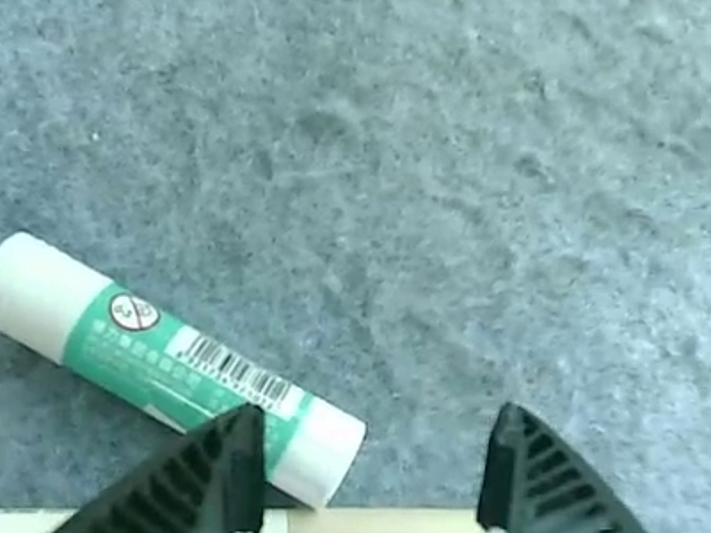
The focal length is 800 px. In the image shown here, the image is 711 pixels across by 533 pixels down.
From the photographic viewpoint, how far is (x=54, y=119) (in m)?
0.182

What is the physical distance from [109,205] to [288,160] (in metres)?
0.043

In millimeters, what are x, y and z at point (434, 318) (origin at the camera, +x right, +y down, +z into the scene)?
(18, 12, 185)

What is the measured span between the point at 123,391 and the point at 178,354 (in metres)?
0.013

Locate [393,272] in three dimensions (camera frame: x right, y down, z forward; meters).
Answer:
(0.009, 0.001, 0.187)

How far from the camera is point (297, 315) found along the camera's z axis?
0.179m

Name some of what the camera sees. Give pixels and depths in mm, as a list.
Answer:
- grey carpet [354, 79]: 202 mm

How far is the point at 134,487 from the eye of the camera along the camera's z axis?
0.334 feet

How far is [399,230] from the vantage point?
191 mm

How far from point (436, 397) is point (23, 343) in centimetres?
8.8

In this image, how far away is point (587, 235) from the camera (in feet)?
0.657

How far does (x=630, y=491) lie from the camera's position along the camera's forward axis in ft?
0.594

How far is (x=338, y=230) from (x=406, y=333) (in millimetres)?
29

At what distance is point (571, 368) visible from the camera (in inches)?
7.39

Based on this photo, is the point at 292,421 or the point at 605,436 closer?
the point at 292,421

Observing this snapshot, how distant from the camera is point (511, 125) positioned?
8.15 inches

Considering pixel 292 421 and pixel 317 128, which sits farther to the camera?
pixel 317 128

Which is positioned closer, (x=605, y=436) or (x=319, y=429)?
(x=319, y=429)
